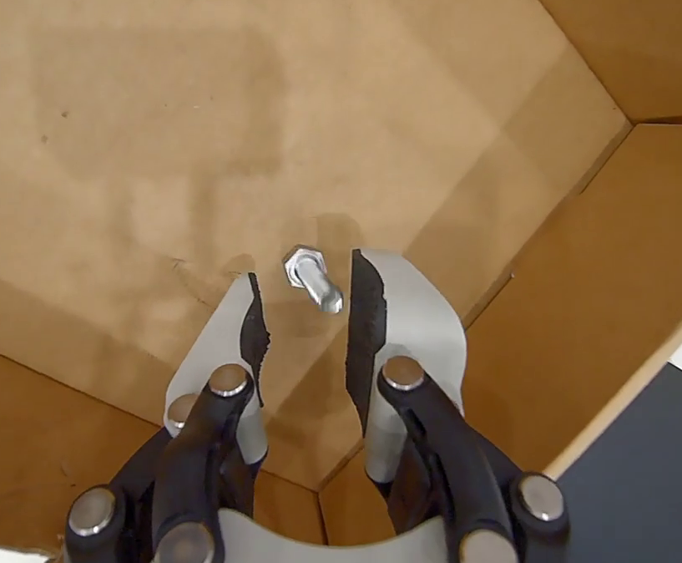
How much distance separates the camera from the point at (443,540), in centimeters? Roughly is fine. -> 6 cm.
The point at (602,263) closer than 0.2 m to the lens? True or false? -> True.
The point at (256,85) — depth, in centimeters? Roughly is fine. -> 12 cm.
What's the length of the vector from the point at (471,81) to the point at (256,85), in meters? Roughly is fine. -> 0.07 m.
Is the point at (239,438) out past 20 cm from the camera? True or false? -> False.
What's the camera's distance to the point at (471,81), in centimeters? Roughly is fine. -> 13 cm.
